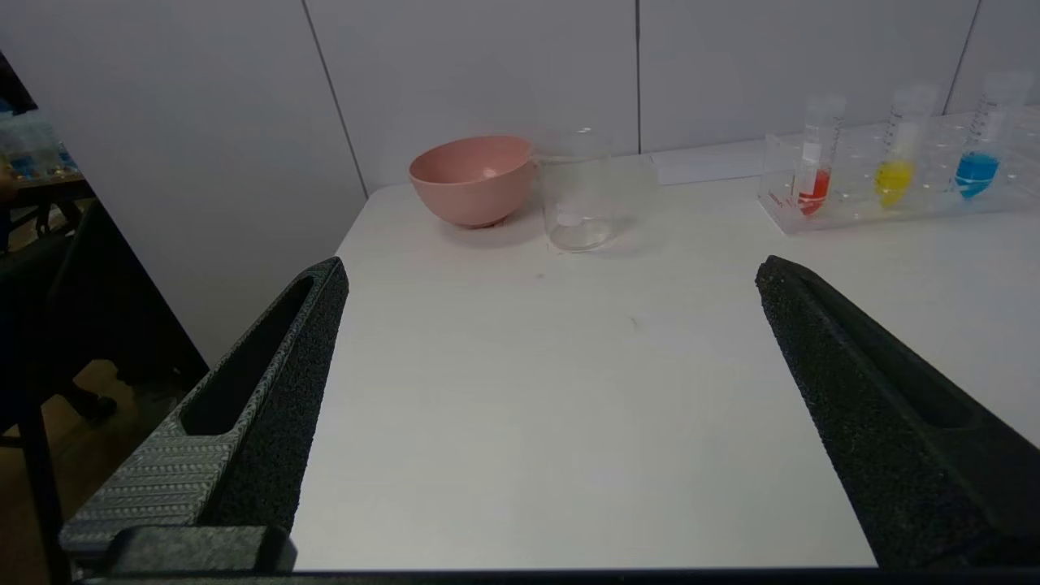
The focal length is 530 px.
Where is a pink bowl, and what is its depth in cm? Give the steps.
Position in the image: (478, 192)
Endpoints: (416, 189), (533, 175)
Size in pixels = √((533 - 416)² + (189 - 175)²) = 118 px
Physical size ≈ 12.9 cm
Distance = focal length × physical size / size in pixels = 530 × 12.9 / 118 = 57.9 cm
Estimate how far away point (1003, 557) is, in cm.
6.1
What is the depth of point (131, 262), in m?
1.055
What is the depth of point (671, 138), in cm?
72.0
